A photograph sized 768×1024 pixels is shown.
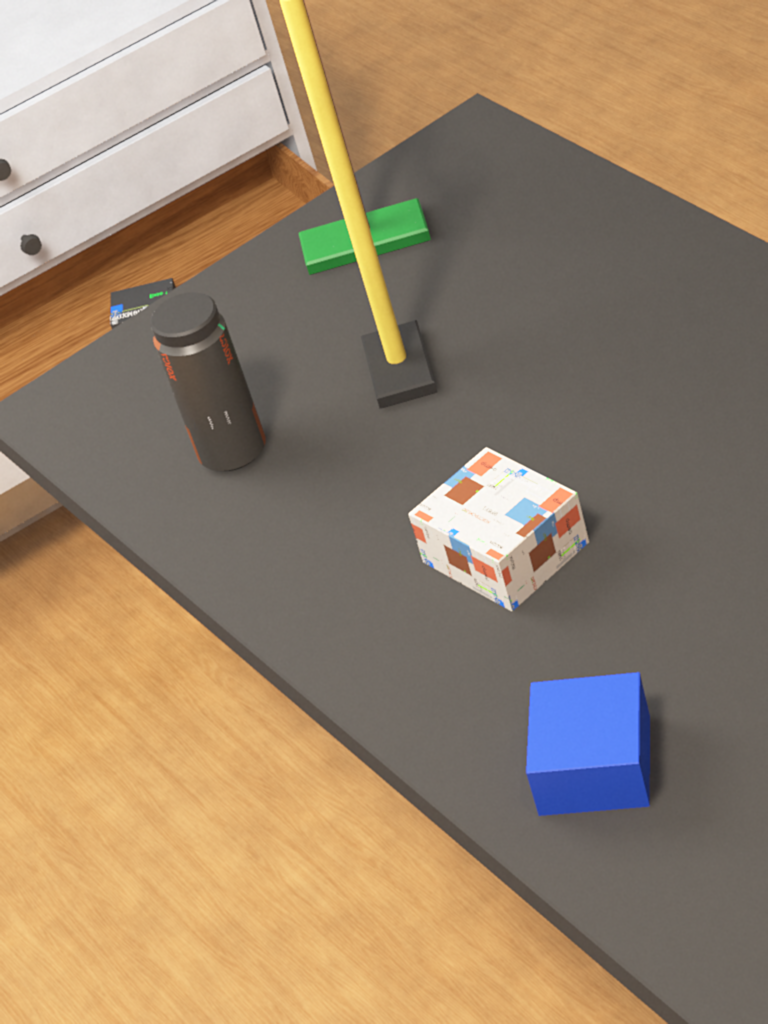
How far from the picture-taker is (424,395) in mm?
2069

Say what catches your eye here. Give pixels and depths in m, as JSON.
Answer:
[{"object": "box", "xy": [499, 528], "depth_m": 1.851}]

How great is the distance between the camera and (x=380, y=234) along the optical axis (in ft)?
7.318

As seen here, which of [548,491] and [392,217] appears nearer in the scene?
[548,491]

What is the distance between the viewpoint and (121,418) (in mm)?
2146

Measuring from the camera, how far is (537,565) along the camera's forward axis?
1861mm

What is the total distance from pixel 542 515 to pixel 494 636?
9.9 cm

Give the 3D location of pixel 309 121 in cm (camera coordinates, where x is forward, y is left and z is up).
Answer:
(392.3, 12.0, 62.9)

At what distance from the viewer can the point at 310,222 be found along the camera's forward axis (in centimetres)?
229.6

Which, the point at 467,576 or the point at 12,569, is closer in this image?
the point at 467,576

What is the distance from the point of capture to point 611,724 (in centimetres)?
169.2

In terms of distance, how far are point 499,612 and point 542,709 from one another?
162mm

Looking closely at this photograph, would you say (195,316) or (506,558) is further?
(195,316)

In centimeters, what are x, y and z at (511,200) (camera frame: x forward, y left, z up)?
(224.8, -11.8, 28.7)

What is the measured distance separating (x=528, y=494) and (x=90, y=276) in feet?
5.043

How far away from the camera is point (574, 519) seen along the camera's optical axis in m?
1.872

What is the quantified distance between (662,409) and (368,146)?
75.69 inches

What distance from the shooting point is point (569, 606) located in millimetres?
1852
